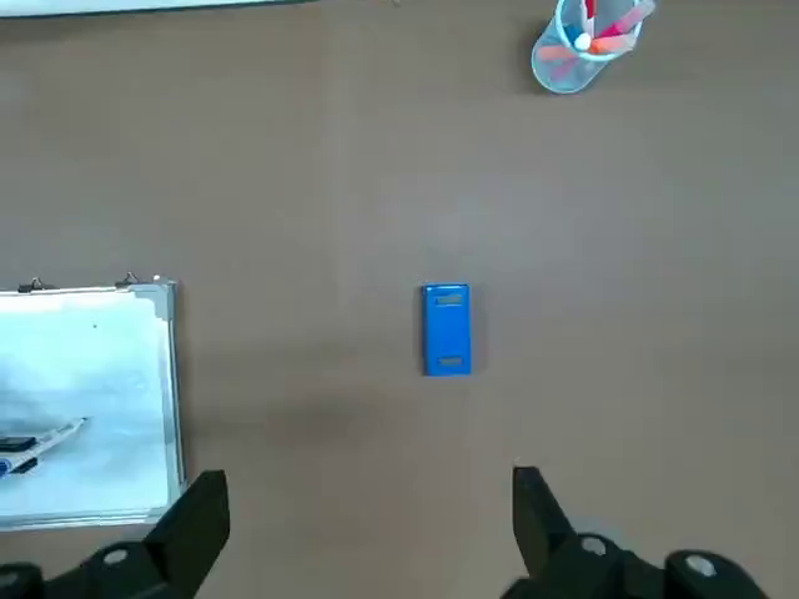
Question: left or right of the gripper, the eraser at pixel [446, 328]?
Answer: right

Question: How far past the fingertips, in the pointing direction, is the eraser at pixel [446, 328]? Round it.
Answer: About 41 cm.

